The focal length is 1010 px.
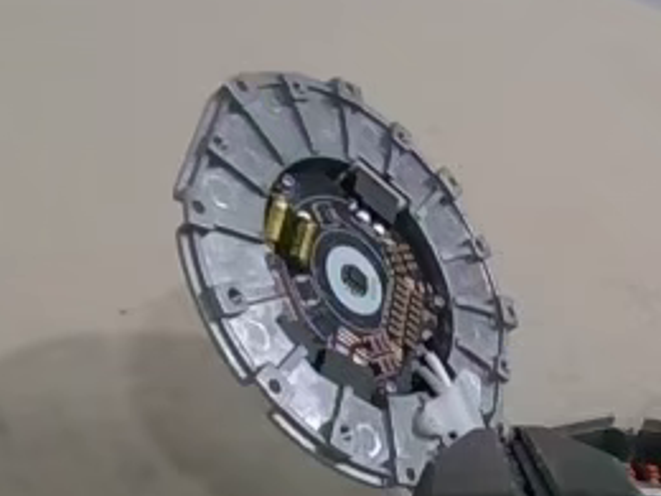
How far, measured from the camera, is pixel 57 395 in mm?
247

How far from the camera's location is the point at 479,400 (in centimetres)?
21.2

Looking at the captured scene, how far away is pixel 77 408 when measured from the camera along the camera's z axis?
0.243 m

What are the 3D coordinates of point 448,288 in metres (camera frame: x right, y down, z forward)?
(0.027, 0.009, 0.226)

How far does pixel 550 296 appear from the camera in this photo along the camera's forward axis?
1.058ft

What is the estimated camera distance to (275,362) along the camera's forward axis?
0.585 ft

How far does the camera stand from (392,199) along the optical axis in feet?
0.750

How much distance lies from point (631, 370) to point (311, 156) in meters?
0.131

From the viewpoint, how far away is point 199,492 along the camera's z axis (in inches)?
8.75

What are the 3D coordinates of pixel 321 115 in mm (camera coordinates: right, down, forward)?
(-2, -28, 220)

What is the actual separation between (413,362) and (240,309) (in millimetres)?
50

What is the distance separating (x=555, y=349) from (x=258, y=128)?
13.4cm

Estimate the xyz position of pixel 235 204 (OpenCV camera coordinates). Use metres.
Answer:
(-0.017, -0.008, 0.189)

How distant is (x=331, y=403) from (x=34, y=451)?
3.21 inches

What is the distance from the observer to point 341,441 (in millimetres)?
178

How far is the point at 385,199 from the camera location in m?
0.227

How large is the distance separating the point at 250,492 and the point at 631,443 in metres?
0.088
